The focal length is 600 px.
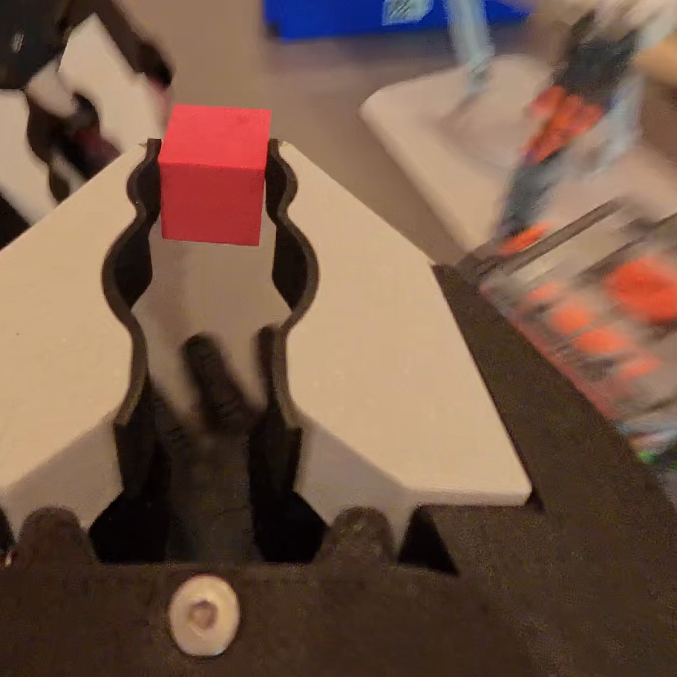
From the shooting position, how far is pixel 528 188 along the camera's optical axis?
28.1cm

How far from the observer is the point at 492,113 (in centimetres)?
52.9

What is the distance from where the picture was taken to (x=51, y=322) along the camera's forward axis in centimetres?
7.8

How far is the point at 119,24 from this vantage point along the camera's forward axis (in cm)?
22.2

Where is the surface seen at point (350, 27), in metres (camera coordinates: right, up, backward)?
(0.014, 0.341, -0.608)

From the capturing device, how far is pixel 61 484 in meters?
0.066

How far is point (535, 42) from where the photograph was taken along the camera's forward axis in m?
0.605

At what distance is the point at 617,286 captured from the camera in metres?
0.294

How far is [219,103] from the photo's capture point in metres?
0.553

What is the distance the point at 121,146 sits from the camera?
8.66 inches

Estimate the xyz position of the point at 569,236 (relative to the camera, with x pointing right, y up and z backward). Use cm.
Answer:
(10.5, 5.4, -30.9)
